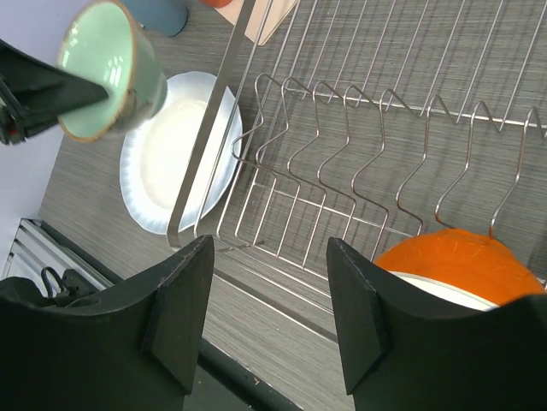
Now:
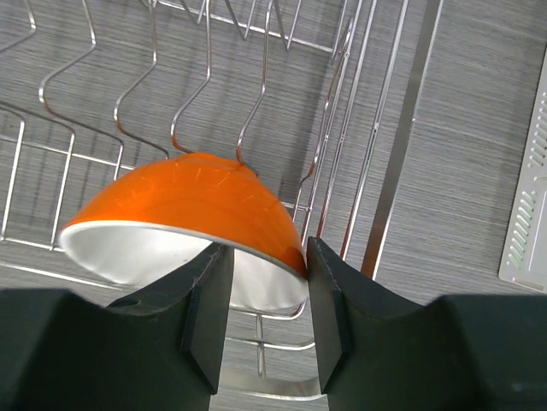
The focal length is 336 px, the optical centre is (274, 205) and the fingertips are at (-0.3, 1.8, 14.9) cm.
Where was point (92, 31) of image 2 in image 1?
[372, 131]
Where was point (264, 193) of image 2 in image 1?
[516, 265]
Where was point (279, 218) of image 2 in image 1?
[532, 289]
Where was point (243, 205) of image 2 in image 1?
[496, 273]
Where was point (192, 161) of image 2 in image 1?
[451, 236]
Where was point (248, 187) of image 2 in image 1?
[500, 259]
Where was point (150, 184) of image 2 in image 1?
[419, 252]
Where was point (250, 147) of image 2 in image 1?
[499, 221]
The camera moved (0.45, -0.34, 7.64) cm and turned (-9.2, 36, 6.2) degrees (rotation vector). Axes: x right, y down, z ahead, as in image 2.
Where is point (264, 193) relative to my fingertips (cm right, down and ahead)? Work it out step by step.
In image 1: (516, 265)
Lens distortion: small
Corrected for the turn = (516, 265) rotated by (9.2, -36, -6.2) degrees = (273, 192)
Parallax in x = 273 - 264 = 9 px, too small to triangulate
Depth: about 14.9 cm
Right of the camera = (x - centre x) * depth / focal length = (264 - 274) * 14.9 / 336 = -0.4 cm
Down from the camera = (y - centre y) * depth / focal length = (193 - 205) * 14.9 / 336 = -0.5 cm
Offset = (right, down, depth) - fingertips = (-0.4, -0.5, 14.9) - (-0.3, 1.8, 14.9) = (-0.1, -2.3, 0.0) cm
Is that point where the fingertips would close? no
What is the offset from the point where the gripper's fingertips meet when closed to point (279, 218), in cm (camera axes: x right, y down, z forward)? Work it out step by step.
In image 1: (532, 289)
Lens distortion: small
Corrected for the turn = (532, 289) rotated by (9.2, -36, -6.2) degrees = (284, 209)
Parallax in y = 209 - 218 = -9 px, too small to triangulate
Depth: about 14.5 cm
Right of the camera = (x - centre x) * depth / focal length = (279 - 274) * 14.5 / 336 = 0.2 cm
Down from the camera = (y - centre y) * depth / focal length = (218 - 205) * 14.5 / 336 = 0.6 cm
Offset = (right, down, depth) - fingertips = (0.2, 0.6, 14.5) - (-0.3, 1.8, 14.9) = (0.5, -1.2, -0.4) cm
Is that point where the fingertips would close? maybe
